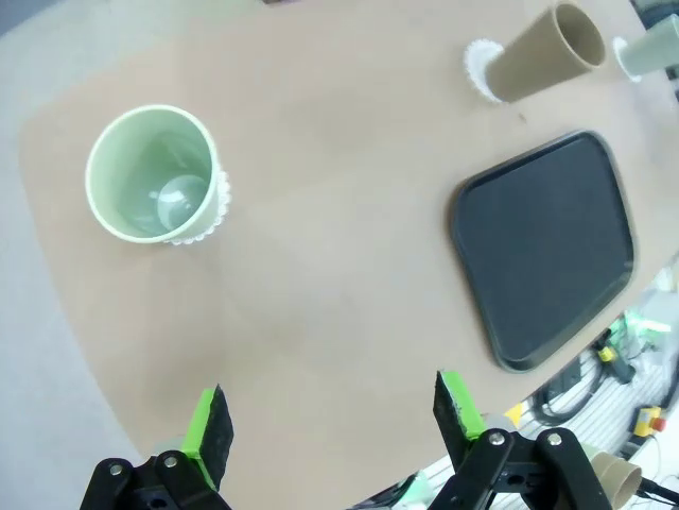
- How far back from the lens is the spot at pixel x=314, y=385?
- 39.9 centimeters or so.
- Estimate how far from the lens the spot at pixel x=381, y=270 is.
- 41.5 centimeters from the camera.
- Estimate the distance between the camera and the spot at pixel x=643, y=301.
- It's 72.1 centimeters away.
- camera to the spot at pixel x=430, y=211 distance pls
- Around 42.8 centimeters.
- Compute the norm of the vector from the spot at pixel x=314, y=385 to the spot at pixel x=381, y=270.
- ~14.4 centimeters
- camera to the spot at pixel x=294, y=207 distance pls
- Depth: 39.2 centimeters.
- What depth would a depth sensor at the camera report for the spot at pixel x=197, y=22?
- 36.8 centimeters or so.
